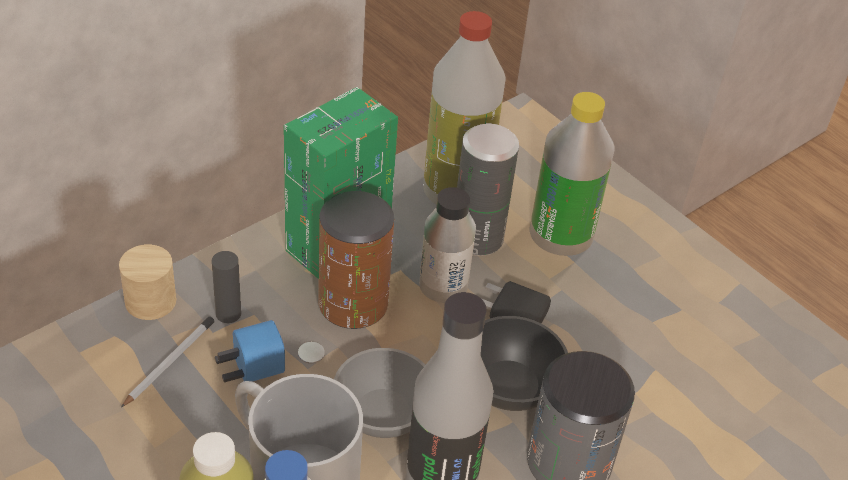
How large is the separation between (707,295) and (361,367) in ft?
1.185

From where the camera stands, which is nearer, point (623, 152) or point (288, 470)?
point (288, 470)

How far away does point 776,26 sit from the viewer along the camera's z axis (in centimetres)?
230.7

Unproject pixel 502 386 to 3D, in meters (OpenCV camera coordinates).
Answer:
(0.071, 0.132, 1.113)

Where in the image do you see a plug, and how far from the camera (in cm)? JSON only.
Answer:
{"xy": [255, 353], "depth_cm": 107.3}

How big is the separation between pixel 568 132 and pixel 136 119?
587 millimetres

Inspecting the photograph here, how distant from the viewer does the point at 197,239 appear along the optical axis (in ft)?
5.560

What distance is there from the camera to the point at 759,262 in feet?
8.135

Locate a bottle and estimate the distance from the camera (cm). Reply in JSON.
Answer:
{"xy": [572, 179], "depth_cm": 116.8}

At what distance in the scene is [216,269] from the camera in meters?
1.099

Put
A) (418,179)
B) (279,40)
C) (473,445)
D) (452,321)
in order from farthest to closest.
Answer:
(279,40)
(418,179)
(473,445)
(452,321)

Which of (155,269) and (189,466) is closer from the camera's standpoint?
(189,466)

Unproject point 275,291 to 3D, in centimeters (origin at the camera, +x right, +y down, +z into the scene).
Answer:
(-14.2, 4.9, 118.0)

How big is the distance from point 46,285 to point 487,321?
2.264 ft

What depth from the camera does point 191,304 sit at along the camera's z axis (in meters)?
1.162

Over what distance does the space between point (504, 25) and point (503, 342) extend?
196.2 cm

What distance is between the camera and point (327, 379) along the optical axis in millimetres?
989

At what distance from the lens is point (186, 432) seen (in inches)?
41.71

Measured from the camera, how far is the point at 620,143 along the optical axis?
2593 mm
